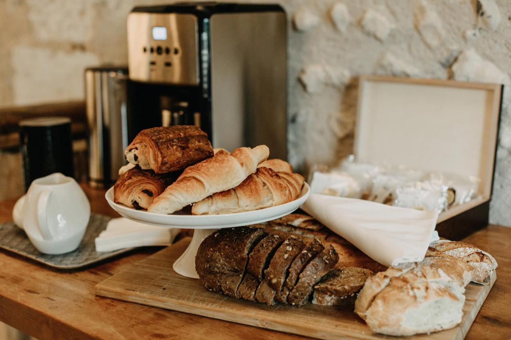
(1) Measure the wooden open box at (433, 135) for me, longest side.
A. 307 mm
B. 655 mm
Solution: A. 307 mm
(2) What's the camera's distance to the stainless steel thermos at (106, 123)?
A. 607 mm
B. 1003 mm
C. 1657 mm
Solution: C. 1657 mm
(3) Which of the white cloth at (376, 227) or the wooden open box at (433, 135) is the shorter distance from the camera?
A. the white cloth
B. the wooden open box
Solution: A. the white cloth
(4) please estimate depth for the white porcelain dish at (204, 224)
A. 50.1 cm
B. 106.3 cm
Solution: B. 106.3 cm
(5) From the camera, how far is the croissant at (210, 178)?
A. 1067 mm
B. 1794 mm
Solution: A. 1067 mm
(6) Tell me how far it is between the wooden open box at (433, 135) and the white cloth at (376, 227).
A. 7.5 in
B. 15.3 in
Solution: B. 15.3 in
